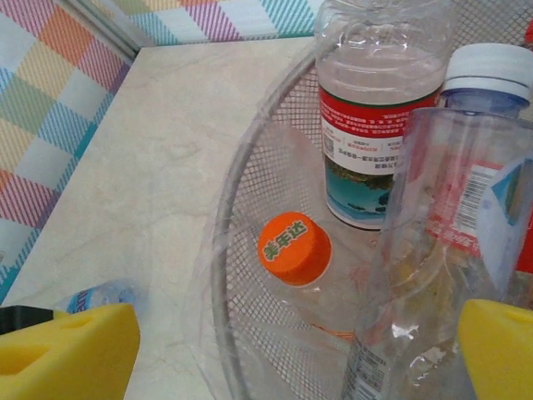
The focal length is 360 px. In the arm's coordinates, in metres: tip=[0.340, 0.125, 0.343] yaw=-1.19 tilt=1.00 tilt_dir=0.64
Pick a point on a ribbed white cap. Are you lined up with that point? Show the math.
Ribbed white cap: at (493, 66)
Spot straight below the gripper: (361, 341)
Error right in the image ≈ 0.069 m
Error up in the image ≈ 0.090 m
Image right, in the arm's axes = (cos(yaw), sin(yaw)) = (cos(-1.19), sin(-1.19)) = (0.372, -0.928)
Image up, in the arm's axes = (-sin(yaw), cos(yaw)) = (0.928, 0.372)
Move = error right · image right + error up · image up = 0.069 · (0.372, -0.928) + 0.090 · (0.928, 0.372) = (0.109, -0.031) m
Target = tip + move = (0.340, 0.125) + (0.109, -0.031) = (0.449, 0.094) m
Length of the move = √(0.109² + (-0.031)²) = 0.113 m
Lined up (within 0.02 m)? 0.113 ≥ 0.02, so no
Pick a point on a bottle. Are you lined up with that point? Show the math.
Bottle: at (382, 32)
Spot straight below the gripper: (361, 341)
Error right in the image ≈ 0.033 m
Error up in the image ≈ 0.116 m
Image right, in the arm's axes = (cos(yaw), sin(yaw)) = (cos(-1.19), sin(-1.19)) = (0.372, -0.928)
Image up, in the arm's axes = (-sin(yaw), cos(yaw)) = (0.928, 0.372)
Move = error right · image right + error up · image up = 0.033 · (0.372, -0.928) + 0.116 · (0.928, 0.372) = (0.120, 0.013) m
Target = tip + move = (0.340, 0.125) + (0.120, 0.013) = (0.460, 0.138) m
Length of the move = √(0.120² + 0.013²) = 0.121 m
Lined up (within 0.02 m)? 0.121 ≥ 0.02, so no
